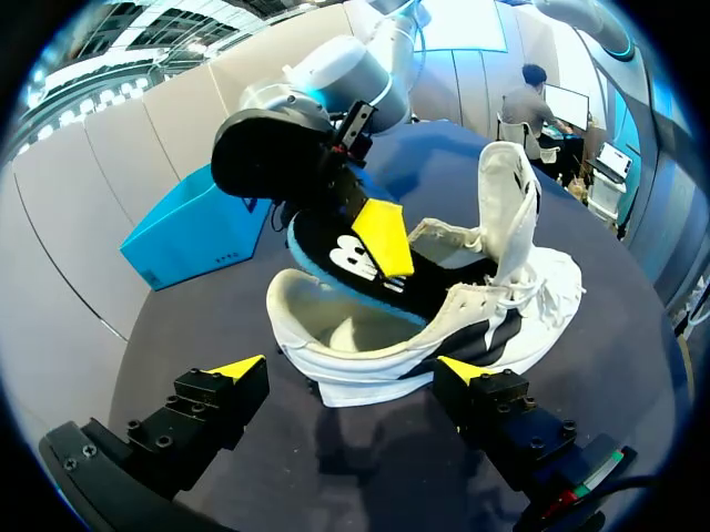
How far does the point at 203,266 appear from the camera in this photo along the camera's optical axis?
1.228 feet

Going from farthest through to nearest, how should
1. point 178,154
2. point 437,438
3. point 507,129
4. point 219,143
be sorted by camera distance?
point 178,154, point 507,129, point 437,438, point 219,143

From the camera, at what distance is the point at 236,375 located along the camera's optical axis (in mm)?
73

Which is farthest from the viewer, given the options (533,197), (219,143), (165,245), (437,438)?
(165,245)

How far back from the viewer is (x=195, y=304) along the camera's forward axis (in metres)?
0.331

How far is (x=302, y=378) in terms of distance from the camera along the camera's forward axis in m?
0.212

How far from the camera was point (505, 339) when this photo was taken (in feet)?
0.450

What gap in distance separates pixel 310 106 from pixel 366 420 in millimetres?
303

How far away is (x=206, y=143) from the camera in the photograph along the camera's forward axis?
1882mm

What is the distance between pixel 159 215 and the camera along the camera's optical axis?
44.2 cm

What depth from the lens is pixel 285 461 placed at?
15.3 centimetres

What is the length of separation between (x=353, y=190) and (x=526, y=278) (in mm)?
129

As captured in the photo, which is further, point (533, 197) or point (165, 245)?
point (165, 245)

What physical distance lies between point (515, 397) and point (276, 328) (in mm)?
128

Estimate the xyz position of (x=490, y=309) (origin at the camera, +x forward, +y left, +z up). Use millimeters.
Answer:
(122, -82, -23)

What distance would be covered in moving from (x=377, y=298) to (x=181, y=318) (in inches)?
14.61

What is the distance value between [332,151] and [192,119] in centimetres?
266.7

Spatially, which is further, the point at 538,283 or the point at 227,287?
the point at 227,287

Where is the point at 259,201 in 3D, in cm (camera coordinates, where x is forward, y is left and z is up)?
(44.6, 19.5, 14.7)

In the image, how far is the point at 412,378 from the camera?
0.158 metres

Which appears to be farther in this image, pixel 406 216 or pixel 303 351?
pixel 406 216

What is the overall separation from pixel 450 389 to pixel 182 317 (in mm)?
405

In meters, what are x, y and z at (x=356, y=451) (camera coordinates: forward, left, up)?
(0.153, -0.003, -0.150)
